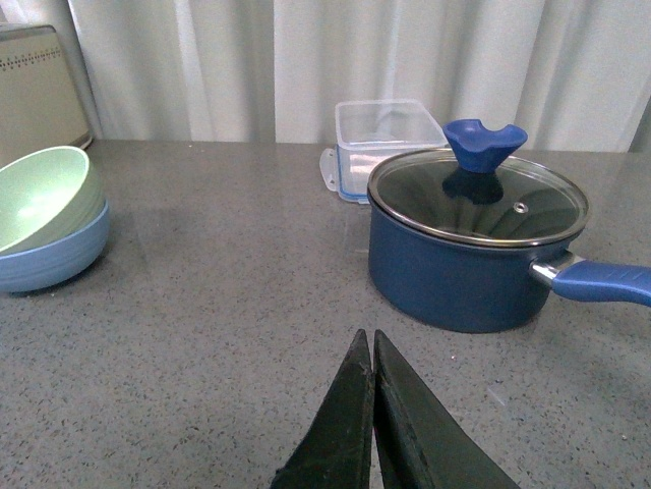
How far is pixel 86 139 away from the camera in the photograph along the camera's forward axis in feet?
2.187

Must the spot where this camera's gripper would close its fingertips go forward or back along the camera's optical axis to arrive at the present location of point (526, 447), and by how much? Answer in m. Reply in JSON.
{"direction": "forward", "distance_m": 0.132}

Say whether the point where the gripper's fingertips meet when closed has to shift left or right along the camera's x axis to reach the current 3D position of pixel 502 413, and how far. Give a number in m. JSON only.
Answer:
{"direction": "right", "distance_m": 0.103}

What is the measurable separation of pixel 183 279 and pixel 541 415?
30.0 centimetres

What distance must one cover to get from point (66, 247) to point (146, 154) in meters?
0.372

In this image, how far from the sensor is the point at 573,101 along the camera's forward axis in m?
0.630

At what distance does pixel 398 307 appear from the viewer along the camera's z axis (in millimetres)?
330

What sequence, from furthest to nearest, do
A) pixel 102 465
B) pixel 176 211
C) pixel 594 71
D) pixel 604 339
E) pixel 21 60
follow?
pixel 594 71 → pixel 21 60 → pixel 176 211 → pixel 604 339 → pixel 102 465

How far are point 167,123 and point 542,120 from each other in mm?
636

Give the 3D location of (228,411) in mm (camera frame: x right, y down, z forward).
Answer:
(-61, 101, 253)

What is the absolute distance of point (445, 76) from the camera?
628 millimetres

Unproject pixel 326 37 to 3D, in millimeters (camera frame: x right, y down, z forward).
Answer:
(0, -317, 602)

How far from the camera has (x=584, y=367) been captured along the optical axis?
0.281 metres

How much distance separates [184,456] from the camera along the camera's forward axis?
22.9 cm

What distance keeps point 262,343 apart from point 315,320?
0.046 meters

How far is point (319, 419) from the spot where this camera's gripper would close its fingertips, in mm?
32

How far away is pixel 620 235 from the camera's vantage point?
1.442 feet

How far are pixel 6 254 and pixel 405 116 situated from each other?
546 millimetres

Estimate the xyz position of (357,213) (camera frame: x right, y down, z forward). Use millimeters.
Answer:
(37, -42, 473)

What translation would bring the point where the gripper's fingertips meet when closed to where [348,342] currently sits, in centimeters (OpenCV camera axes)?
(0.9, 4.7, 20.2)

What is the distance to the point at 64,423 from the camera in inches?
9.77

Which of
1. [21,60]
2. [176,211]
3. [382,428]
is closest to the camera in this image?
[382,428]

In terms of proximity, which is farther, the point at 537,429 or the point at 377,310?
the point at 377,310

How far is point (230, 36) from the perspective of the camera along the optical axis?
60.3 cm

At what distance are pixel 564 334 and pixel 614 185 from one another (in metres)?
0.355

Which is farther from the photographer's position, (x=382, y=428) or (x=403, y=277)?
(x=403, y=277)
